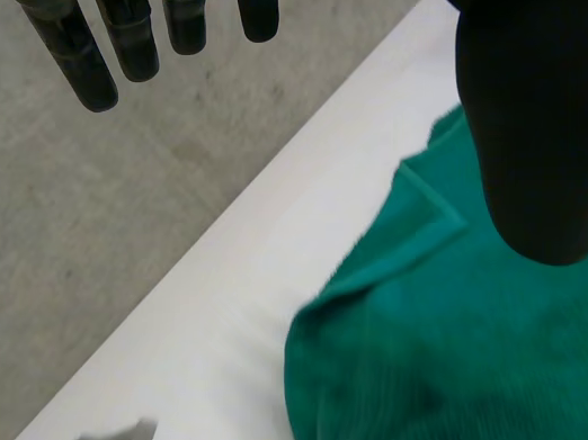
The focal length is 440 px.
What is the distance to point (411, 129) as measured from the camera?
483 millimetres

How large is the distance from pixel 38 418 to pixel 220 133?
45.9 centimetres

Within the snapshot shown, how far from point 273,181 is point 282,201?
0.086 metres

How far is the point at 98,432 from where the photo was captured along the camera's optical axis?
423 millimetres

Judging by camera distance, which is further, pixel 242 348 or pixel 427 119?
pixel 427 119

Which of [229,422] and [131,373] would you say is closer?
[229,422]

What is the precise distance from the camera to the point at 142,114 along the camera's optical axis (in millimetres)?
611

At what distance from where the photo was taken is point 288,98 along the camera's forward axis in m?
0.744

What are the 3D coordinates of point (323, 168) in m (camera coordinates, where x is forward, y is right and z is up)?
(0.559, 0.037, 0.065)

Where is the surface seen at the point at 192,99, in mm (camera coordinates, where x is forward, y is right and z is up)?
(651, -153, 181)

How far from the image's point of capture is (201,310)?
1.580ft

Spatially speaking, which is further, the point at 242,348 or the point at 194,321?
the point at 194,321

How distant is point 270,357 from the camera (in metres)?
0.349

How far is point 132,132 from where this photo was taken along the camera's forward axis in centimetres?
60.6

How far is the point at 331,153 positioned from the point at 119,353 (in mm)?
367

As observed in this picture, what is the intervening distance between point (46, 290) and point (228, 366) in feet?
1.058

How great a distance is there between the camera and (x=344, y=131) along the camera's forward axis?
2.017 feet

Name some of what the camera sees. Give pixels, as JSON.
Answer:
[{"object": "towel", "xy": [452, 375]}]
